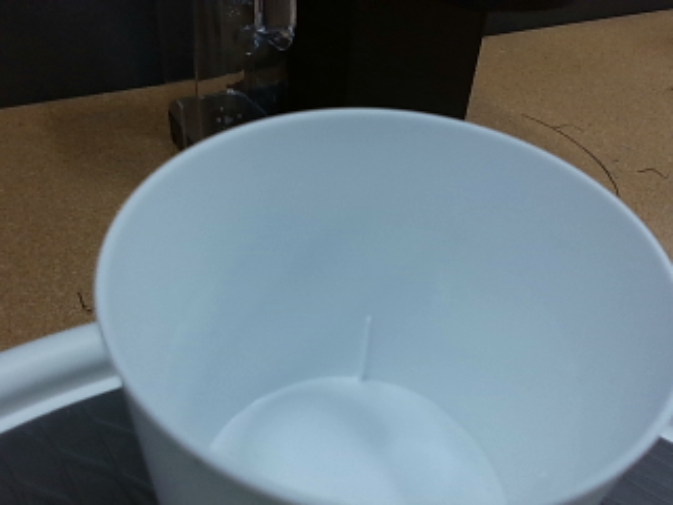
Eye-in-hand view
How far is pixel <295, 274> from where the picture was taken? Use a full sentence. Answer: From where the picture was taken, pixel <295, 274> is about 124mm away.
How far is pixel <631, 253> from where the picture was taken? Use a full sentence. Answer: From where the picture was taken, pixel <631, 253> is about 90mm away.
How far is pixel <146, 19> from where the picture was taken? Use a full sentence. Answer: From where the picture was taken, pixel <146, 19> is about 635mm away.
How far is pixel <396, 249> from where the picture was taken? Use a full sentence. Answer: From where the picture was taken, pixel <396, 249> is about 123mm away.
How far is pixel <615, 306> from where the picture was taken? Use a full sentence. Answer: From where the picture was taken, pixel <615, 306> is about 93mm away.
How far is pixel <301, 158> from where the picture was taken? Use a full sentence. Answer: From where the picture was taken, pixel <301, 158> is about 107mm away.
